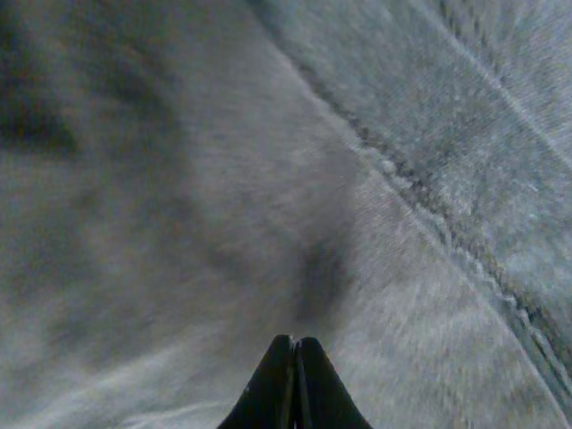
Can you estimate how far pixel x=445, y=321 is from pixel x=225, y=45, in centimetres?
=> 8 centimetres
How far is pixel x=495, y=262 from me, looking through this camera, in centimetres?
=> 8 centimetres
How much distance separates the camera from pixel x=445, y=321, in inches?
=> 4 inches
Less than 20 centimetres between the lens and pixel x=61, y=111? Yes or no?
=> yes
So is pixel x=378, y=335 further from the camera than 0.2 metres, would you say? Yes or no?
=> no
